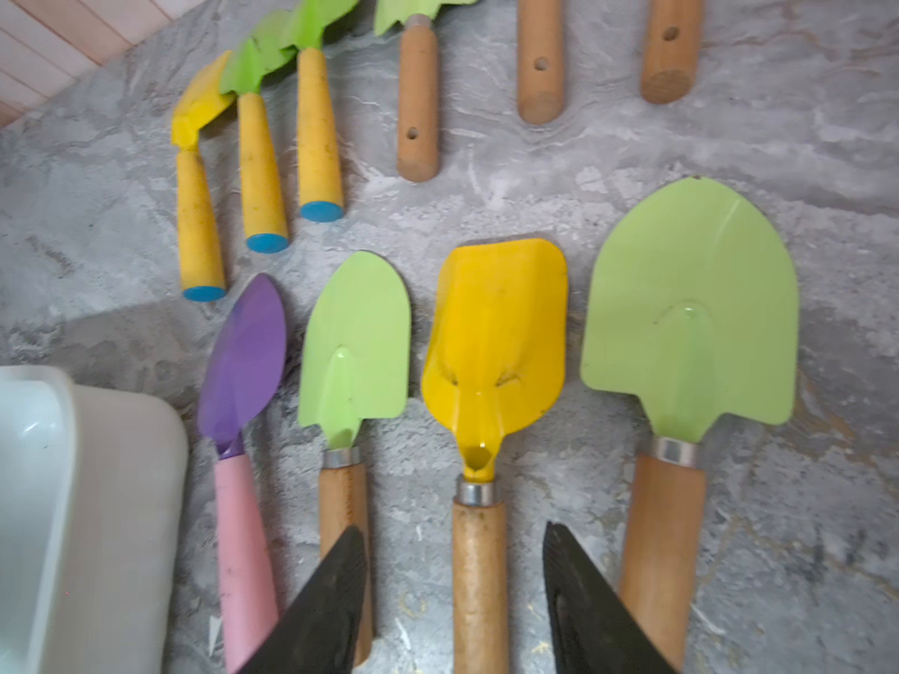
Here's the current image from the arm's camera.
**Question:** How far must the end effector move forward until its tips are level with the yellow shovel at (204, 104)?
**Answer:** Approximately 0.254 m.

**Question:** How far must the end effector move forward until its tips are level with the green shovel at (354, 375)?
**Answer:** Approximately 0.104 m.

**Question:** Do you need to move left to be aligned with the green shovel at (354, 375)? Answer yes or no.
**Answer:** Yes.

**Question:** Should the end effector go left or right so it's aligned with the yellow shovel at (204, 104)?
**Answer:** Left.

